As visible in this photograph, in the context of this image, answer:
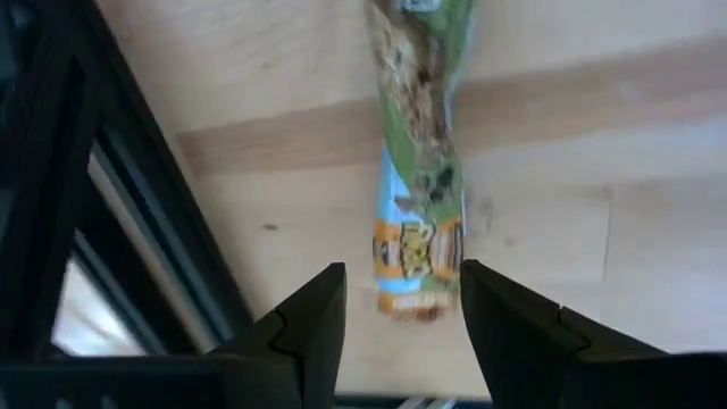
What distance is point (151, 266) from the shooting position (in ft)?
0.828

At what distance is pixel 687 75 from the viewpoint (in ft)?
0.387

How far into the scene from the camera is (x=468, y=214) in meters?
0.166

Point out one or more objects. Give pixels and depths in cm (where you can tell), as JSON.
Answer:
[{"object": "black frame rail", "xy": [147, 210], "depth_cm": 21.3}, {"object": "lone green-and-tan bar", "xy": [418, 172]}]

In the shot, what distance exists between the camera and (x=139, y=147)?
0.193 m

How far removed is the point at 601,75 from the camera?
0.123 m

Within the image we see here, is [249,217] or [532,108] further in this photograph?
[249,217]

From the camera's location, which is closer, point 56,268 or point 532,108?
point 532,108

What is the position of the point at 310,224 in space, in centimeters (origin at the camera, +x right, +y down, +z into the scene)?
(-3.1, 0.9, 20.5)

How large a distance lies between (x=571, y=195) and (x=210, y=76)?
0.168 metres

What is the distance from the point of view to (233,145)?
0.618ft

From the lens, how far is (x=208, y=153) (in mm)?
195

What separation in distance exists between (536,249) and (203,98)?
0.172 m

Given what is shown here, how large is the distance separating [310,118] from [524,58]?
0.304ft

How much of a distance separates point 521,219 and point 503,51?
0.071 meters

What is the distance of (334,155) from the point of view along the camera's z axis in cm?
17.7

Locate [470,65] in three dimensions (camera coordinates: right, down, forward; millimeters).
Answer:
(38, -52, 133)

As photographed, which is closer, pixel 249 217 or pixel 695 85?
pixel 695 85
